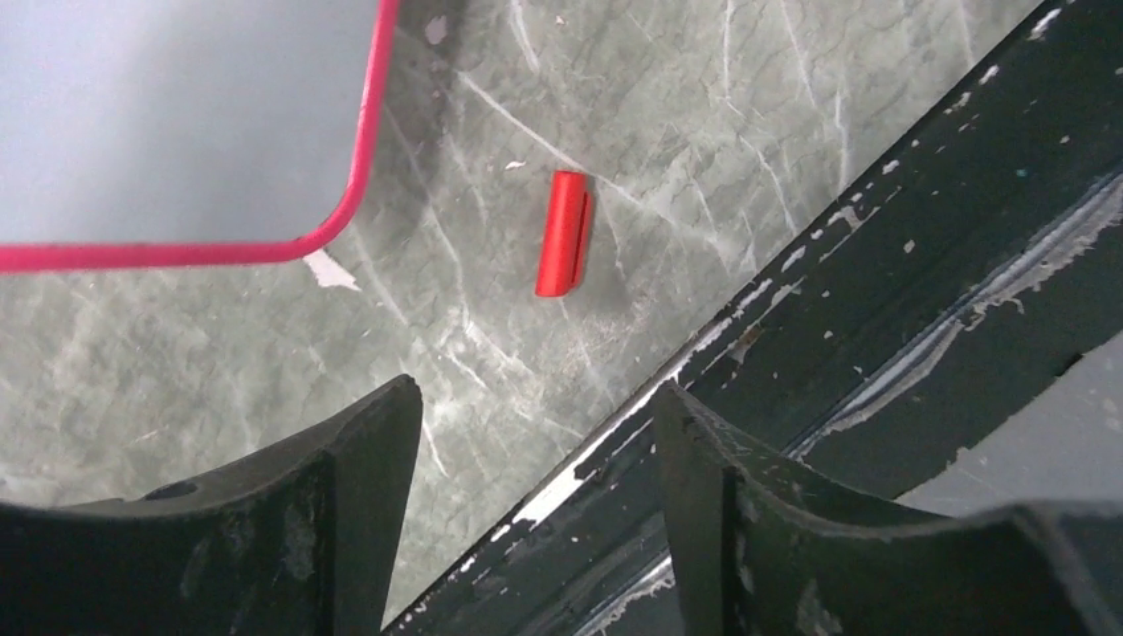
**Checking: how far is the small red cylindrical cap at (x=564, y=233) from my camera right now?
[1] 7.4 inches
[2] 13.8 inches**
1

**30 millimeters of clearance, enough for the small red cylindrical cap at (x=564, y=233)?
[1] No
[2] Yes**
2

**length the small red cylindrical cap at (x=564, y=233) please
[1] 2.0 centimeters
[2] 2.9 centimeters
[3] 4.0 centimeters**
3

